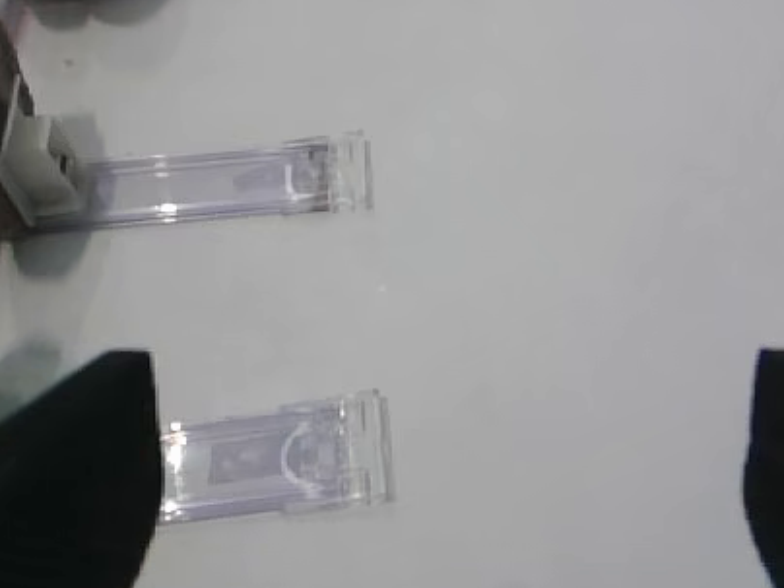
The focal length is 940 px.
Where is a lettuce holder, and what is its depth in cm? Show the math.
Position in the image: (276, 458)
Endpoints: (268, 414), (280, 510)
Apparent size = √((280 − 268)² + (510 − 414)²) = 97 px
True size ≈ 3.2 cm
Distance from the camera = focal length × true size ÷ apparent size = 940 × 3.2 ÷ 97 = 31.0 cm
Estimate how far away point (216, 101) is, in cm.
40.7
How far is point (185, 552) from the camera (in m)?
0.29
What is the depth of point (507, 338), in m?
0.34
